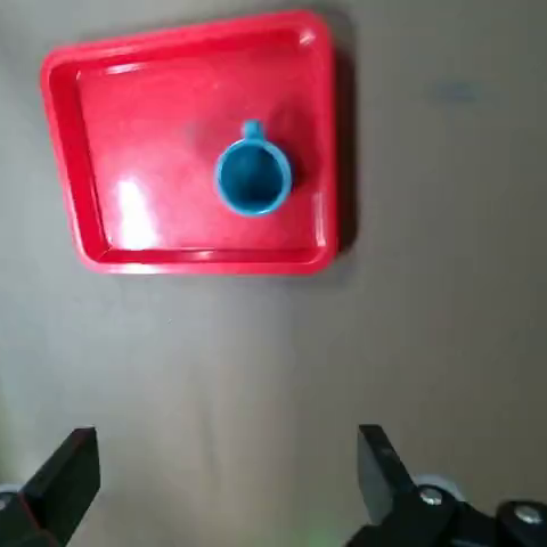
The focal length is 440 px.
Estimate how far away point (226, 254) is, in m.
0.54
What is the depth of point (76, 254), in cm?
60.6
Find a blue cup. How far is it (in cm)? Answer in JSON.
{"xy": [252, 168], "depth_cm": 49.3}
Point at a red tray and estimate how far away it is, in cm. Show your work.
Location: (146, 108)
Edge pixels: (186, 28), (194, 273)
Apparent size = sqrt((194 - 186)^2 + (273 - 28)^2) = 245 px
Physical size ≈ 26.4 cm
Depth = focal length * physical size / apparent size = 440 * 26.4 / 245 = 47.4 cm
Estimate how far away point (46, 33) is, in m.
0.51
